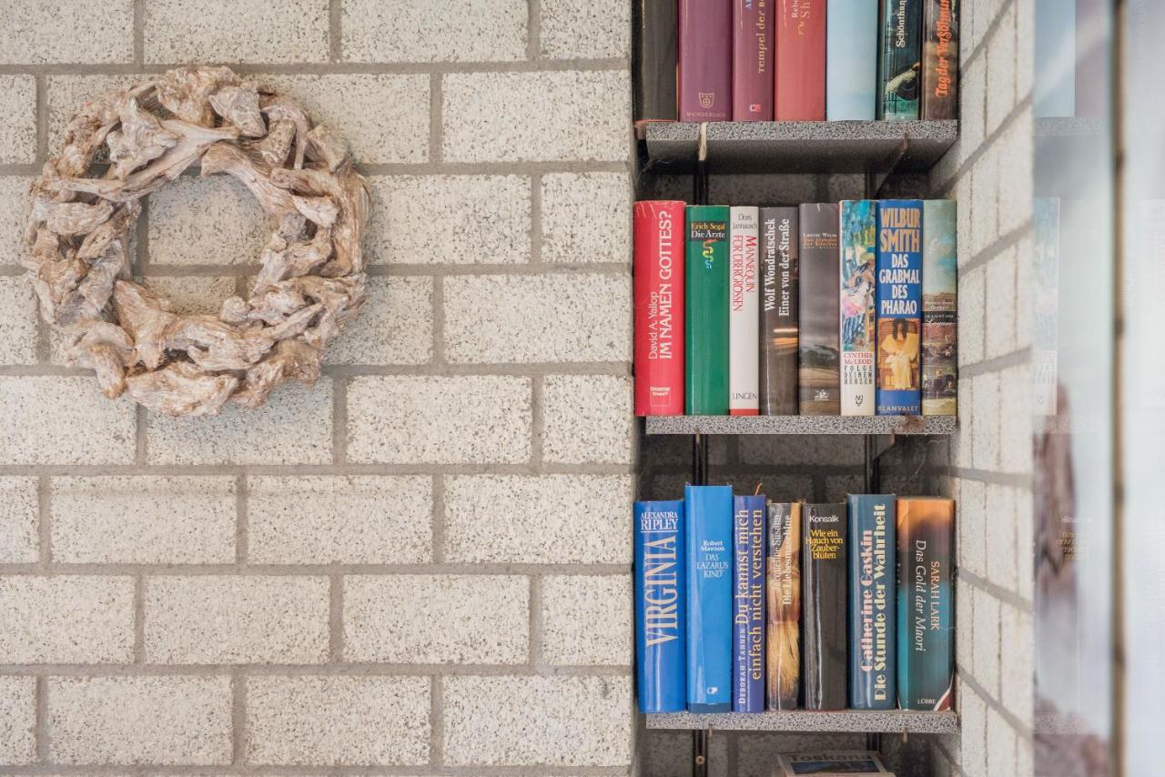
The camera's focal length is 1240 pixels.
The row of books at pixel [794, 602] — how long is it? Round it. around 0.3 meters
Actual length of the green book at pixel [707, 310], please. Round it. around 0.2 meters
I'd like the real length of the shelf board at pixel [814, 721], please. Round it. around 0.3 meters
How far do you reckon the green book at pixel [707, 310] is from the blue book at pixel [710, 598]? Round it. around 0.3 meters
Give the true size of the blue book at pixel [710, 598] along its longest axis. Round it. around 0.2 meters
